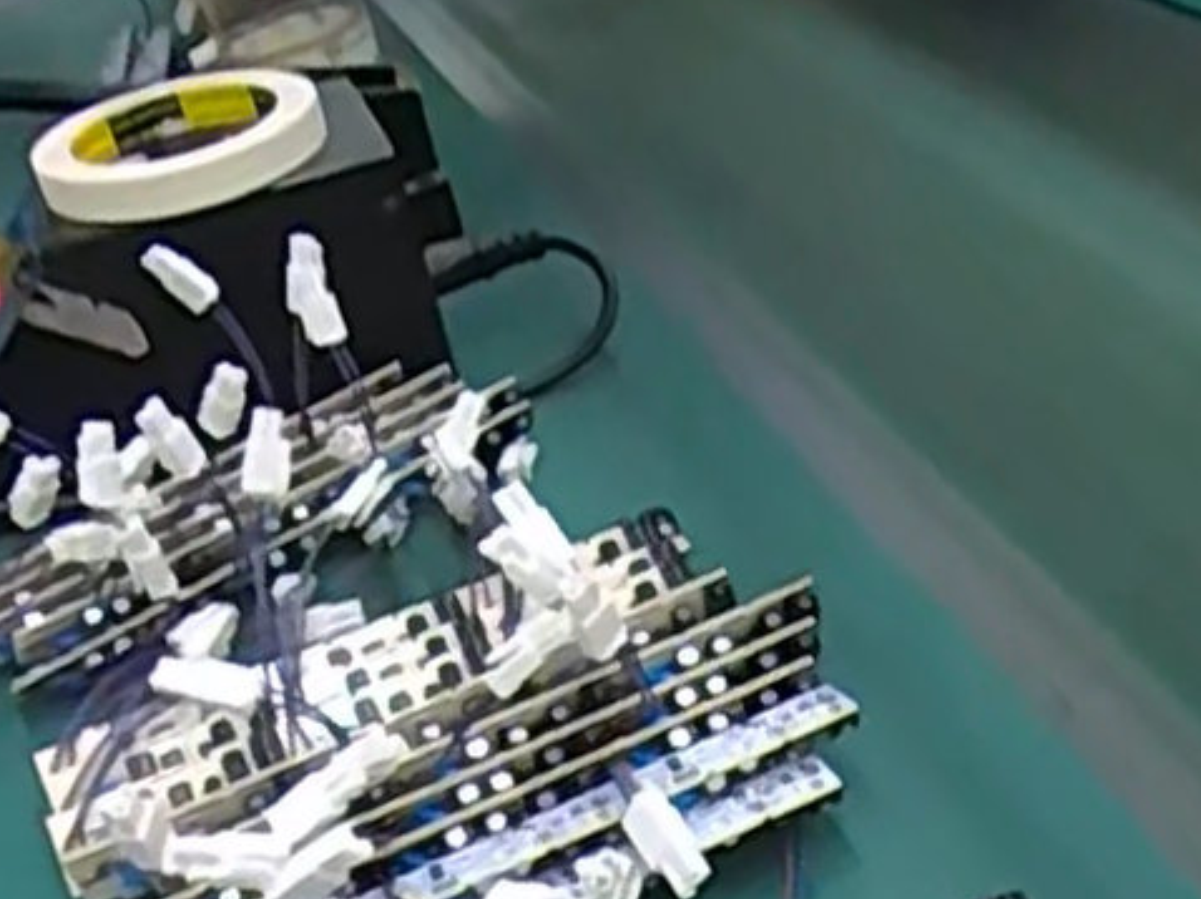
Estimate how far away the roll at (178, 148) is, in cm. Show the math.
Edges: (34, 182), (324, 109)
True size: about 11.1 cm
Size in the image = sqrt((324 - 34)^2 + (182 - 109)^2) = 299 px
Focal length: about 1700 px
Distance from the camera = focal length * true size / size in the image = 1700 * 11.1 / 299 = 63.1 cm
